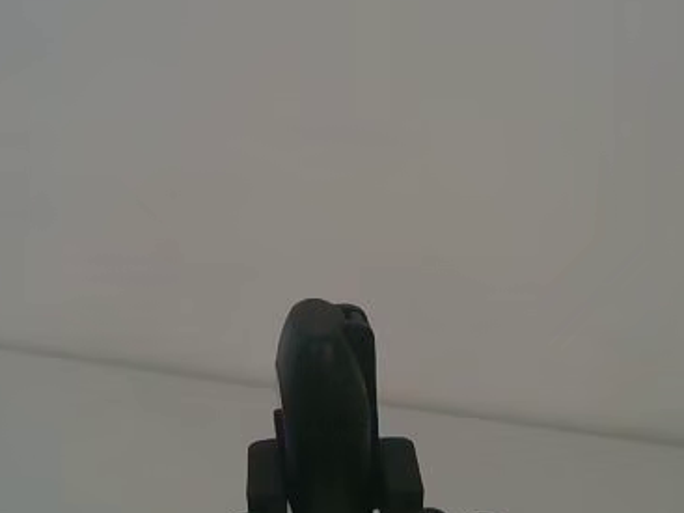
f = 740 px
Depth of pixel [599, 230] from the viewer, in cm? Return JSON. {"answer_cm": 45.1}
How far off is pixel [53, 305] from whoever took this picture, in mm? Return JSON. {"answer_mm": 548}
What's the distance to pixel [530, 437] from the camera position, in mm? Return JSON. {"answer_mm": 458}
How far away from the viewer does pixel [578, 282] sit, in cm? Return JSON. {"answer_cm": 46.3}
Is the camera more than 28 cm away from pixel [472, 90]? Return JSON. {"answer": true}
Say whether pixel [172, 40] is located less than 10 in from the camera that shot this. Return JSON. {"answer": false}
